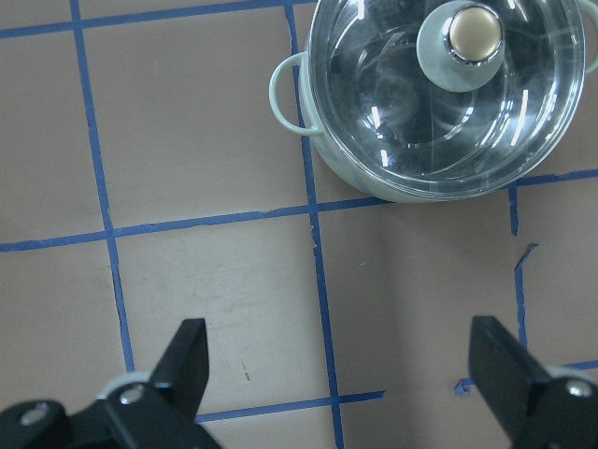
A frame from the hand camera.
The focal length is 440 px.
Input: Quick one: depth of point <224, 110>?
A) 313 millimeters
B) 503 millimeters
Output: B) 503 millimeters
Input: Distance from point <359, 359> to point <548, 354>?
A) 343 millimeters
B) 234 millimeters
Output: B) 234 millimeters
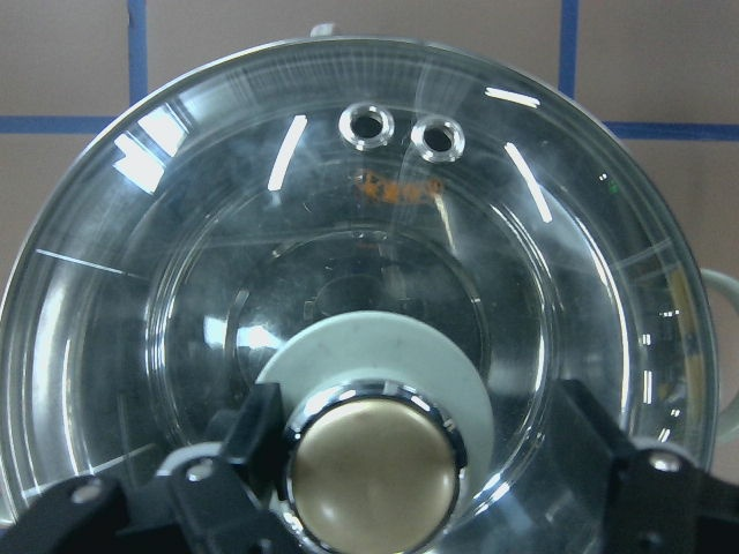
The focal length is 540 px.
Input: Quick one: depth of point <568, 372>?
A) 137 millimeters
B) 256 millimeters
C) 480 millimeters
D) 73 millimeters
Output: B) 256 millimeters
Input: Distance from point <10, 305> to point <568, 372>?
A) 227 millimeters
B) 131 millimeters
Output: A) 227 millimeters
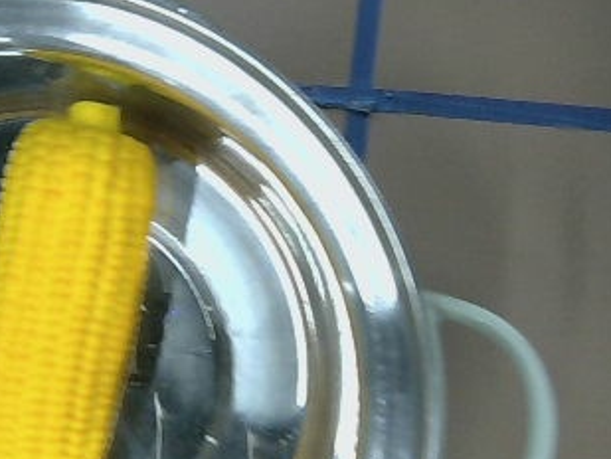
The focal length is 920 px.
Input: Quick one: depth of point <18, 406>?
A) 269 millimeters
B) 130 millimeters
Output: A) 269 millimeters
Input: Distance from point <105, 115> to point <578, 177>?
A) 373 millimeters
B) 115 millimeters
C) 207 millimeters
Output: C) 207 millimeters
